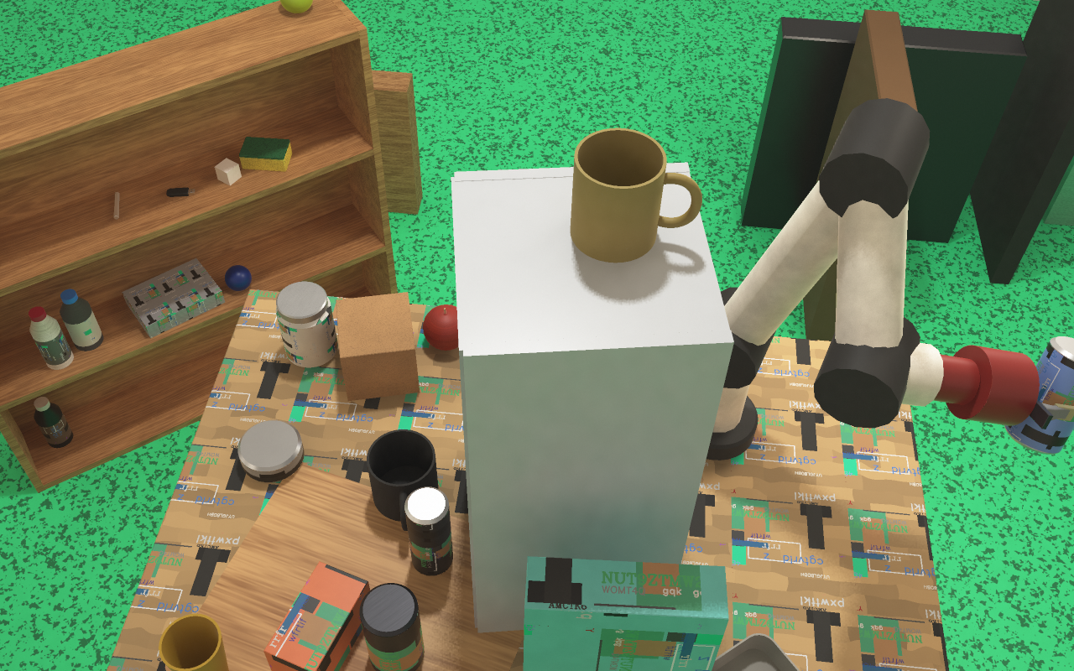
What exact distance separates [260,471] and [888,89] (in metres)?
1.476

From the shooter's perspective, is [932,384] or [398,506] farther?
[398,506]

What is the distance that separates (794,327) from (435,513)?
1.660 m

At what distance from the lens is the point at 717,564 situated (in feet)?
4.636

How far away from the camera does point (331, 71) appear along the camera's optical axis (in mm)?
2292

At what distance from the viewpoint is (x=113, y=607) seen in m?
2.229

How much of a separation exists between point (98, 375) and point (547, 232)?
1.785 metres

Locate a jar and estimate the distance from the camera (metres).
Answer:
(306, 324), 1.538 metres

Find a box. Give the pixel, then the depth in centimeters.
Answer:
(377, 346), 151.0 centimeters

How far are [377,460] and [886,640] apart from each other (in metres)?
0.683

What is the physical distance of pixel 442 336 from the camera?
1593mm

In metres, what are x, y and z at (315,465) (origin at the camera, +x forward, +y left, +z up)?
(1.501, 0.304, -0.178)

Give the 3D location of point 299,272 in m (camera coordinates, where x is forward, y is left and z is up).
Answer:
(2.433, 0.528, 0.141)

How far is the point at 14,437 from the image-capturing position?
88.97 inches

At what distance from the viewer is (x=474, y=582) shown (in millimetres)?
1261

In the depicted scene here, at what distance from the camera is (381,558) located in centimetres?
140.9

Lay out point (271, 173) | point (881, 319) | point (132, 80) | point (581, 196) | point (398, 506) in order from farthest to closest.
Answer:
point (271, 173) > point (132, 80) > point (398, 506) > point (881, 319) > point (581, 196)

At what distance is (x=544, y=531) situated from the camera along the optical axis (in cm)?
117.2

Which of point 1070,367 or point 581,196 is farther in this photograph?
point 1070,367
